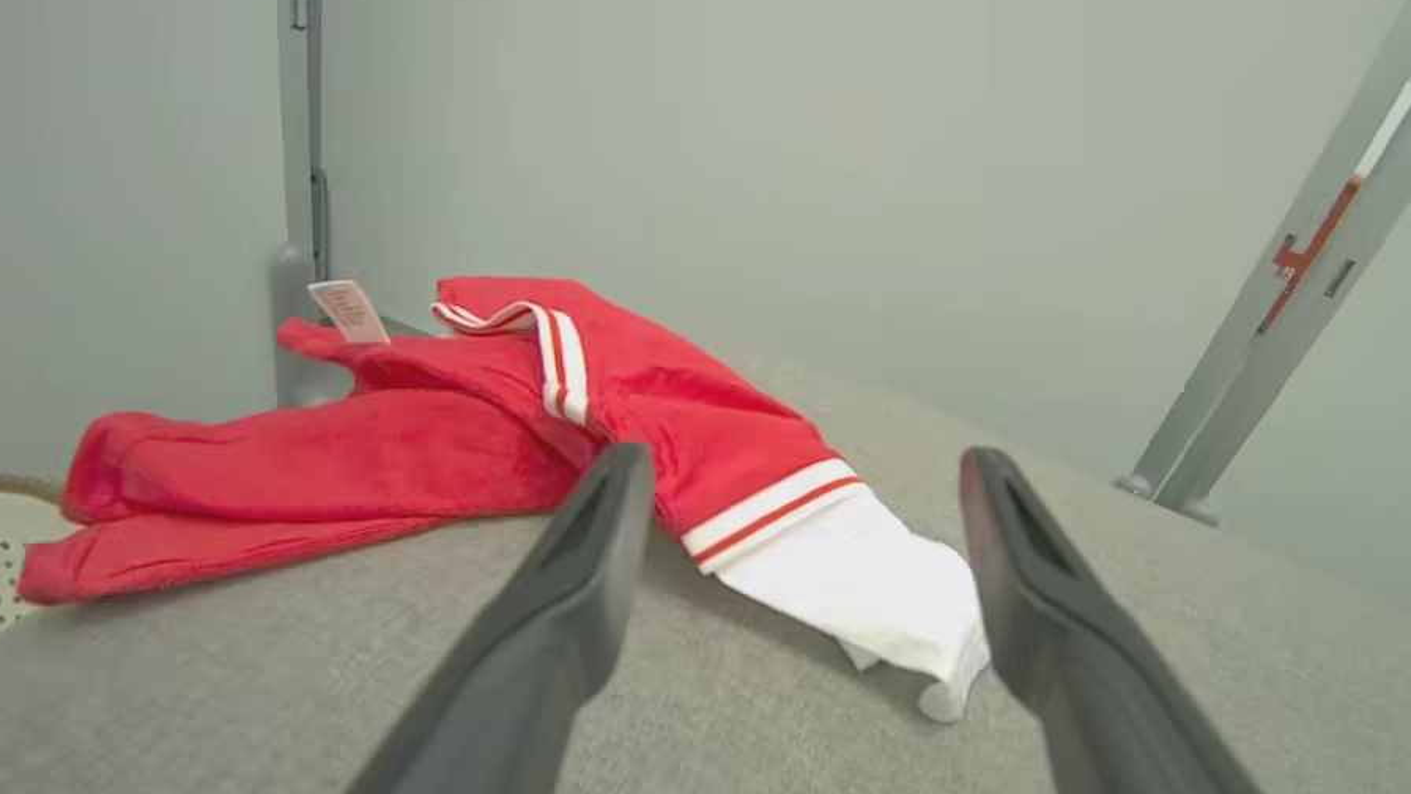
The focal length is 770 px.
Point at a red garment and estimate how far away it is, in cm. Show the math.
Pixel: (470, 429)
Opposite edges: (79, 448), (796, 415)
Size in the image = √((796 - 79)² + (448 - 415)²) = 718 px
Real size ≈ 27.4 cm
Distance from the camera = focal length · real size / size in the image = 770 · 27.4 / 718 = 29.4 cm
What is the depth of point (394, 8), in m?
0.803
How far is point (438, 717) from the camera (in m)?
0.067
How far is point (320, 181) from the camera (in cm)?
90.6
